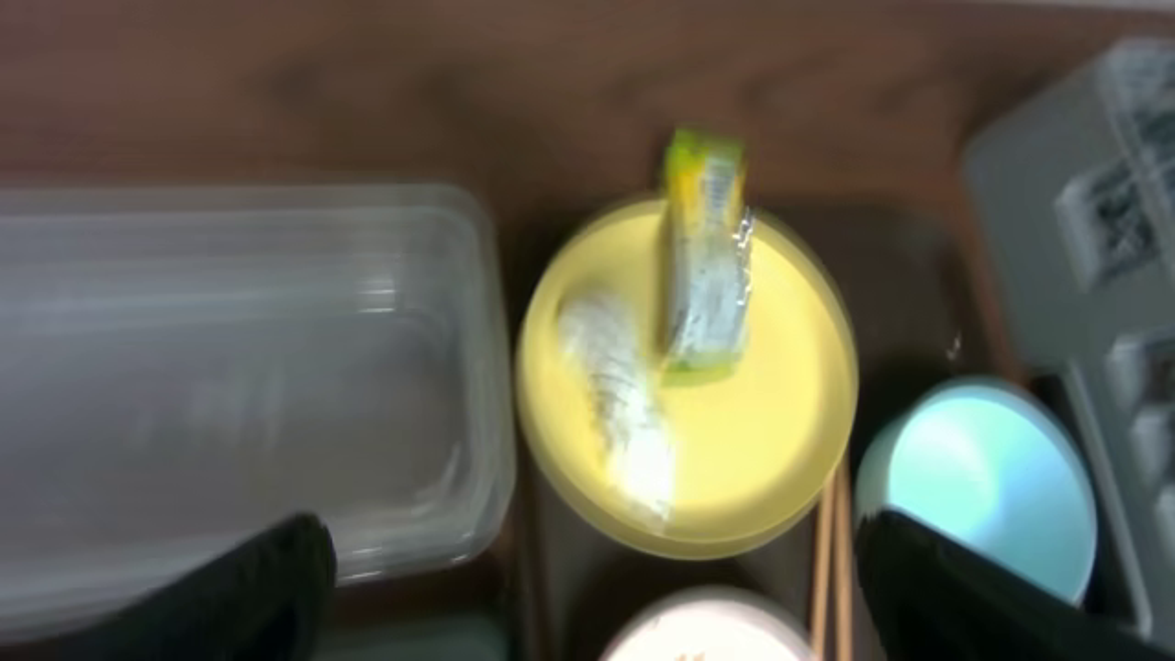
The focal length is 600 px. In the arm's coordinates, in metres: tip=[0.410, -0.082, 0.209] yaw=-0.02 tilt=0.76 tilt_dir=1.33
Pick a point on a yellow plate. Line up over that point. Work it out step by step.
Yellow plate: at (760, 423)
Where the gripper would land: (499, 515)
Gap right in the image ≈ 0.143 m
Gap up in the image ≈ 0.051 m
Image right, in the arm's axes = (cos(yaw), sin(yaw)) = (cos(-0.02), sin(-0.02)) = (1.000, -0.020)
Image up, in the arm's axes = (-sin(yaw), cos(yaw)) = (0.020, 1.000)
Move = gap right × image right + gap up × image up = 0.143 × (1.000, -0.020) + 0.051 × (0.020, 1.000) = (0.144, 0.048) m
New position = tip + move = (0.410, -0.082) + (0.144, 0.048) = (0.554, -0.034) m
Length of the move = √(0.144² + 0.048²) = 0.152 m
Lined up before moving (within 0.02 m)? 0.152 ≥ 0.02, so no
